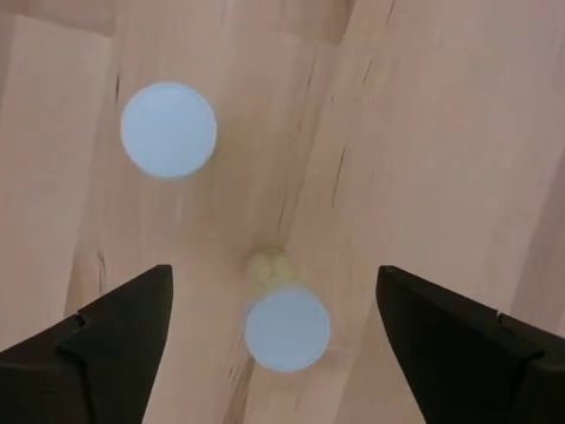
the surface at (183, 27) compared to the surface at (138, 390), nearer	The surface at (138, 390).
sensor-to-surface at (97, 107) distance	0.16 meters.
the surface at (491, 105) camera distance	0.18 meters.
farther one between the surface at (148, 323) and the surface at (67, 257)	The surface at (67, 257).
distance from camera to the surface at (250, 267)	0.18 meters.
the surface at (491, 105) to the surface at (138, 390) straight line	0.18 meters.
direct distance the surface at (67, 257)–the surface at (183, 27)	0.11 meters.
